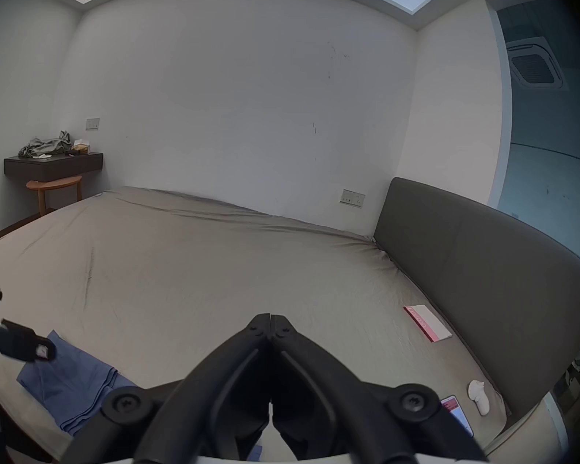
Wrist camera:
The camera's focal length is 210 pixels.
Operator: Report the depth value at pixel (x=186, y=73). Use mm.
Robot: ~1026mm
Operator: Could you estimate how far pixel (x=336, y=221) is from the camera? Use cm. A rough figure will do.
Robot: ~151cm
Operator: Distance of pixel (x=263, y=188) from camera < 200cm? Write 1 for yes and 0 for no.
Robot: 1
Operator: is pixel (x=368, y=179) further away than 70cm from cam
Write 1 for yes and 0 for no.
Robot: 1
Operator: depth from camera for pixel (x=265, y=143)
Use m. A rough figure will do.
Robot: ~1.28m
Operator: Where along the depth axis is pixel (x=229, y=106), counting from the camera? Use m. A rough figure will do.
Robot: ~1.16m
